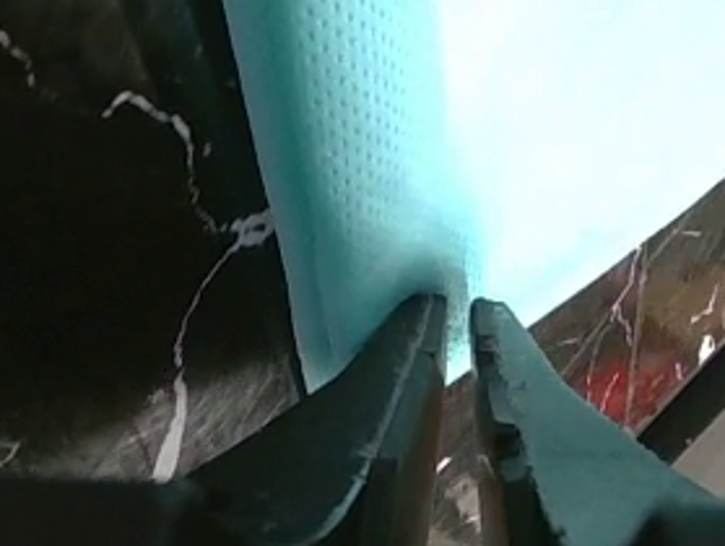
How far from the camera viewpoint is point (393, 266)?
0.136 metres

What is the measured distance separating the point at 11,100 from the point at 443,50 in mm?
51

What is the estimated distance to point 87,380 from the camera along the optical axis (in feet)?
0.379

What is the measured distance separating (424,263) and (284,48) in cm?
4.7

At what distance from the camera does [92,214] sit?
0.336 feet

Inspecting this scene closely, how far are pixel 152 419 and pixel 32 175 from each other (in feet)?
0.136

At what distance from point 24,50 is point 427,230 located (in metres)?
0.063

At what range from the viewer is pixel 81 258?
105 mm

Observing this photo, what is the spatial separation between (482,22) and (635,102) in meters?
0.047

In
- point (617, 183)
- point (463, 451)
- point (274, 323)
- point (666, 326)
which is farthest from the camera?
point (666, 326)

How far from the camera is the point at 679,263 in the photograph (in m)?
0.219

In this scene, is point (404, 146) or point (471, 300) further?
point (471, 300)

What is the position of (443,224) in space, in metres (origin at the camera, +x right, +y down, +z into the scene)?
(0.011, -0.007, 0.139)

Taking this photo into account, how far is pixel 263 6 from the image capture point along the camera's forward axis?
0.099 metres

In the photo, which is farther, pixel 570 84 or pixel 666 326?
pixel 666 326

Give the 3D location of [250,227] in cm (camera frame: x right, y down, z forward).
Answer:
(-1.3, -0.5, 11.9)

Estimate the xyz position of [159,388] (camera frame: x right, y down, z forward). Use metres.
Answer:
(-0.024, 0.013, 0.124)

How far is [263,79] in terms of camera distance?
0.105 metres

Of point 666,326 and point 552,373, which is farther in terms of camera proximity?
point 666,326

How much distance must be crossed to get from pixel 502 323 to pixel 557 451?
0.142 ft

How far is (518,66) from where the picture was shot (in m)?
0.131

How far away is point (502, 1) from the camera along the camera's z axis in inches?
4.78

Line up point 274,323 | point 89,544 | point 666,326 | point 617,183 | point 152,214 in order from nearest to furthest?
point 89,544 < point 152,214 < point 274,323 < point 617,183 < point 666,326
